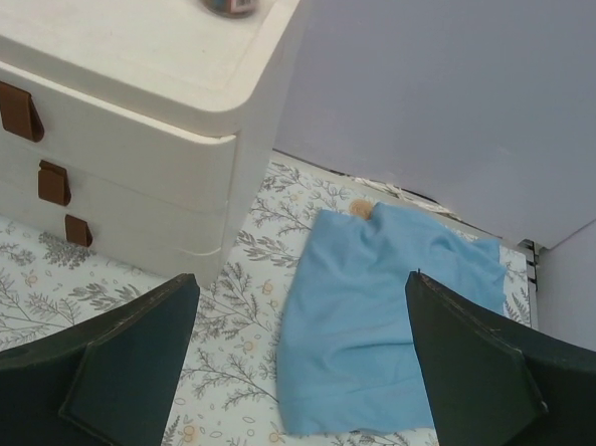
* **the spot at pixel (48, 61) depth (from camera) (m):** 0.22
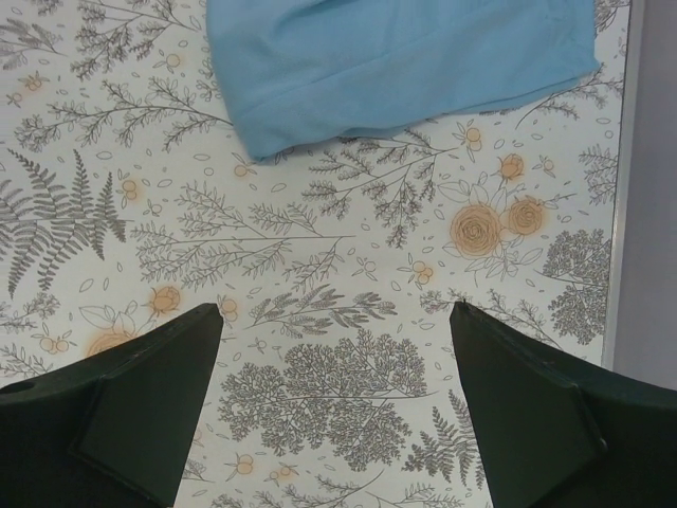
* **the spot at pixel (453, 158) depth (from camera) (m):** 0.31
